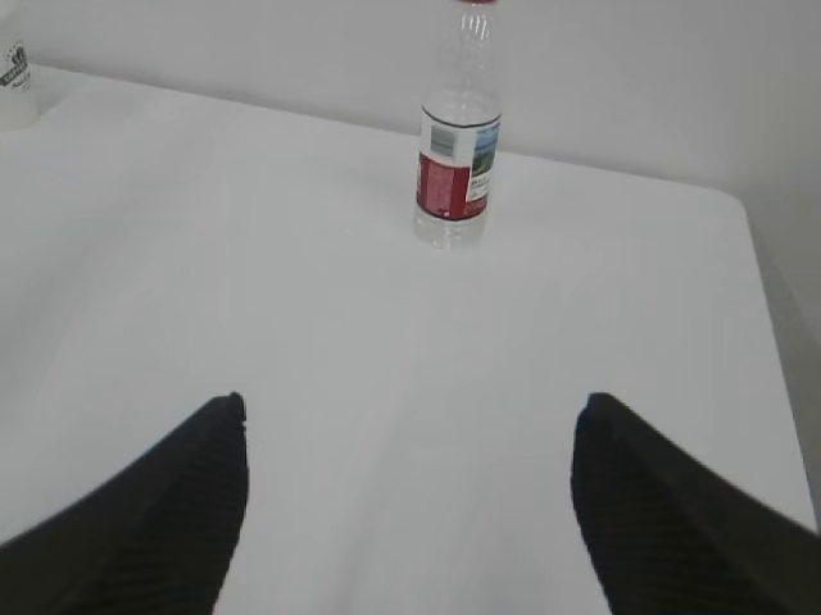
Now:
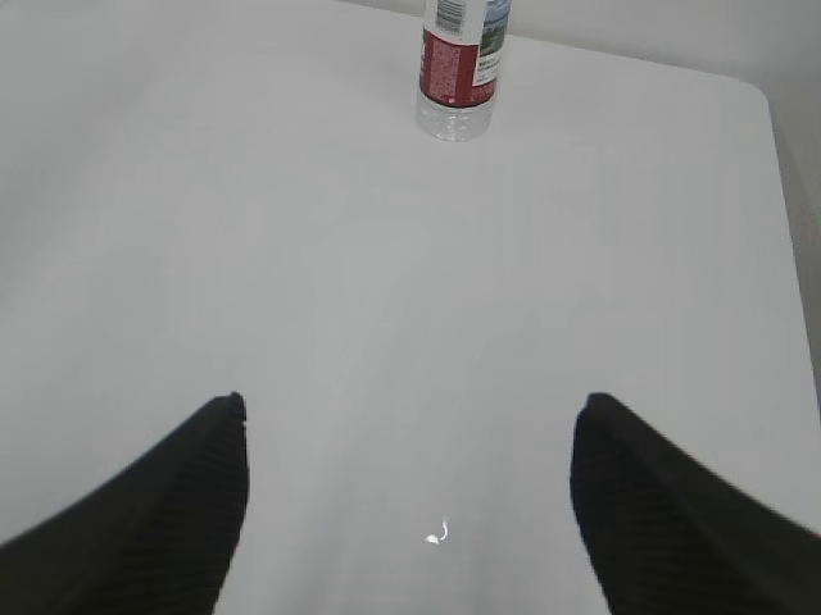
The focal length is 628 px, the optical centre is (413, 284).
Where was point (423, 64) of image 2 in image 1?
[420, 182]
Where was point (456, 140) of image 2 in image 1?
[451, 248]
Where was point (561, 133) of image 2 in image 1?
[550, 242]
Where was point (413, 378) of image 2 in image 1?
[413, 487]
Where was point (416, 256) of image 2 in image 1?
[415, 363]
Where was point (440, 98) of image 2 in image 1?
[436, 211]
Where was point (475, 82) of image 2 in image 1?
[468, 198]
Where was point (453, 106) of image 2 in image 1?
[448, 219]
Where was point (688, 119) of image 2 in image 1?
[670, 227]
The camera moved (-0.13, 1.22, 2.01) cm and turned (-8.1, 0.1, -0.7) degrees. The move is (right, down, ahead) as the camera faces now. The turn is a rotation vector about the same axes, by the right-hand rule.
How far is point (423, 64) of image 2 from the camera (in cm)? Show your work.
Match in image 1: (420, 182)
Lens distortion: small
With the camera's turn undone = (420, 182) rotated by (8.1, -0.1, 0.7) degrees = (421, 88)
Disparity in y = 88 - 64 = 24 px
Pixels from centre = 88 - 284 = -196 px
Depth = (focal length * move down - pixels from centre * move ahead) / disparity = (628 * 1.22 - (-196) * 2.01) / 24 = (766.16 - (-393.96)) / 24 = 1160.12 / 24 = 48.3 cm
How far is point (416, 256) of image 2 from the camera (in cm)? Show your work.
Match in image 1: (415, 363)
Lens distortion: small
With the camera's turn undone = (415, 363) rotated by (8.1, -0.1, 0.7) degrees = (413, 274)
Disparity in y = 274 - 256 = 18 px
Pixels from centre = 274 - 284 = -10 px
Depth = (focal length * move down - pixels from centre * move ahead) / disparity = (628 * 1.22 - (-10) * 2.01) / 18 = (766.16 - (-20.1)) / 18 = 786.26 / 18 = 43.7 cm
